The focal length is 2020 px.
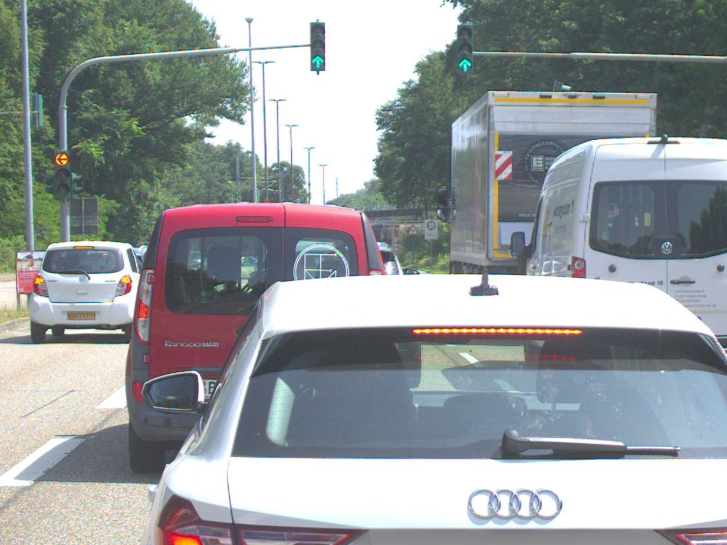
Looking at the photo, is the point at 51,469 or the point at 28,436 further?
the point at 28,436

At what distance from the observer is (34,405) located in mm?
18622

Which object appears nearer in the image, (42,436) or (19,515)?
(19,515)

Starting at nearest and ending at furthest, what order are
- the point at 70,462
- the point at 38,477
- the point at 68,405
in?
the point at 38,477 → the point at 70,462 → the point at 68,405

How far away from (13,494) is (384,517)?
26.8 ft

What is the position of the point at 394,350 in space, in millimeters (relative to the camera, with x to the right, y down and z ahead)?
(71, 177, 4625)

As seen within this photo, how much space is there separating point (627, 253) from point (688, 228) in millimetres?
686

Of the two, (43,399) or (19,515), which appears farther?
(43,399)

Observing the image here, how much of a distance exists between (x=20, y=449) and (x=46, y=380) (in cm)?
713

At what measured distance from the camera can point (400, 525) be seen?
14.0ft

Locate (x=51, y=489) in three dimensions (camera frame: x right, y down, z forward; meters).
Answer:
(-1.91, 1.32, 12.36)

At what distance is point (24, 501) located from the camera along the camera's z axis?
11822 millimetres

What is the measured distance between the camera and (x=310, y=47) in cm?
4746

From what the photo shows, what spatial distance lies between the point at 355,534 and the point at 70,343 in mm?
25435

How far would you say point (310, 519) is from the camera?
14.1ft

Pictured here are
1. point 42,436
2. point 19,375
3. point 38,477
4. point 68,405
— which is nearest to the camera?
point 38,477

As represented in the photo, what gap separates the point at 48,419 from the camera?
1732 cm

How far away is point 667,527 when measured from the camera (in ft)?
14.1

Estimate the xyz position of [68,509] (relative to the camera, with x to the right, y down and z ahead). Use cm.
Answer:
(-167, 133, 1143)

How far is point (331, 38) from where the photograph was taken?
4696 cm

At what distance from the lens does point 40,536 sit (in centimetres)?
1034

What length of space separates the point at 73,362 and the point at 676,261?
26.6 ft

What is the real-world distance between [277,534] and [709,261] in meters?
16.9
